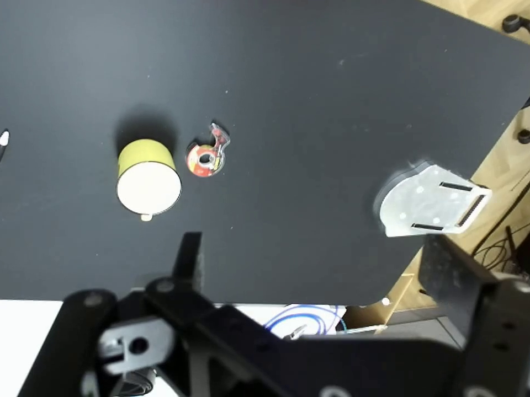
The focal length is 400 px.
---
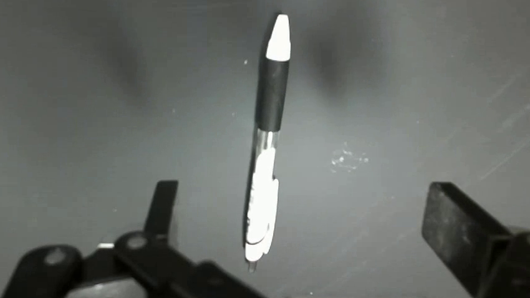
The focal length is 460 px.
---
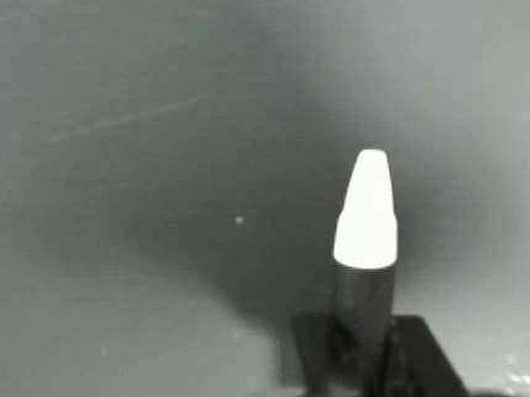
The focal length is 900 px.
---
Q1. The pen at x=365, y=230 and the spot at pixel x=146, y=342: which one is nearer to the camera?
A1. the pen at x=365, y=230

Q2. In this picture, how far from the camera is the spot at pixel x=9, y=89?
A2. 180 millimeters

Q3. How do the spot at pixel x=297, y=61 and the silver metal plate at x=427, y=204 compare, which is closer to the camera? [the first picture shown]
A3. the spot at pixel x=297, y=61

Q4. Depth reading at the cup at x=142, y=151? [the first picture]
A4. 596 millimeters

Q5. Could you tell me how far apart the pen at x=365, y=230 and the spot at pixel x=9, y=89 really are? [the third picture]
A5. 77 millimeters

